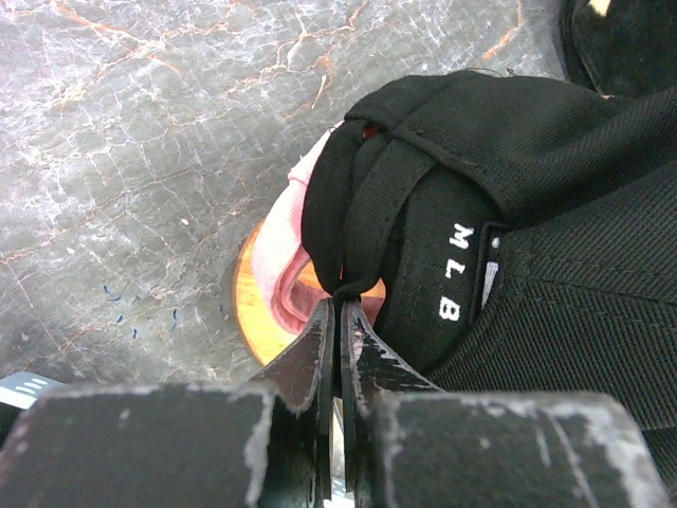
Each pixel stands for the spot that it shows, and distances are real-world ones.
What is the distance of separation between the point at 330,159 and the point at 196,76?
8.73 inches

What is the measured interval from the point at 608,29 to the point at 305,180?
433mm

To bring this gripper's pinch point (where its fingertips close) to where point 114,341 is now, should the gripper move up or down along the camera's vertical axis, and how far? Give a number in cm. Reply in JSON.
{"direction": "down", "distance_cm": 3.9}

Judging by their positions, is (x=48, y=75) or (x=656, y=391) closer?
(x=656, y=391)

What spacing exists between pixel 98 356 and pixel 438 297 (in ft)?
0.796

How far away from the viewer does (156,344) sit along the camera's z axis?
28.1 centimetres

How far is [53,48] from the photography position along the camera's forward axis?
0.883 ft

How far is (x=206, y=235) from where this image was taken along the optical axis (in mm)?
300

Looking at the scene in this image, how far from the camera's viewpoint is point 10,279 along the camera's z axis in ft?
0.819

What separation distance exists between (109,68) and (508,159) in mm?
284

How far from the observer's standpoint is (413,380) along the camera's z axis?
0.077 meters

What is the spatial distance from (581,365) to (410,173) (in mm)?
71

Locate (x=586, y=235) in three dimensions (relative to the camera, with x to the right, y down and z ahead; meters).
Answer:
(0.065, -0.005, 0.110)

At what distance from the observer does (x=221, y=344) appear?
0.979 feet

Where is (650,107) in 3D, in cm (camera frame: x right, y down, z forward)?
(8.7, -4.2, 11.7)

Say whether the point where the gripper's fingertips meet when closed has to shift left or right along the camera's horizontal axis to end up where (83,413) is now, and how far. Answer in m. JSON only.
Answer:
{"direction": "left", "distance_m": 0.018}

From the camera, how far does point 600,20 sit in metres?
0.418

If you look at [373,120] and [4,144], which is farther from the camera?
[4,144]

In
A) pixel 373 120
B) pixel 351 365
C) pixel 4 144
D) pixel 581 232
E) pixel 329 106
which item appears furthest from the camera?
pixel 329 106

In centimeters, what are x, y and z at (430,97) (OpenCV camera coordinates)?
(2.9, -5.3, 13.9)

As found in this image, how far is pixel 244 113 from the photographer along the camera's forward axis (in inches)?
12.58

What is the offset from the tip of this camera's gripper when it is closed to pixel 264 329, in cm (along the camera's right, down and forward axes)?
(-5.3, 3.3, 13.5)

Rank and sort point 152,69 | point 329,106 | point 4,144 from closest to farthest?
point 4,144 < point 152,69 < point 329,106

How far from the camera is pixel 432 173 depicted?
0.127m

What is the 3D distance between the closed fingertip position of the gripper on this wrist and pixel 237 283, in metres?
0.164

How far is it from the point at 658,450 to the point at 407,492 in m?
0.117

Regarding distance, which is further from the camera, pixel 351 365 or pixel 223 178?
pixel 223 178
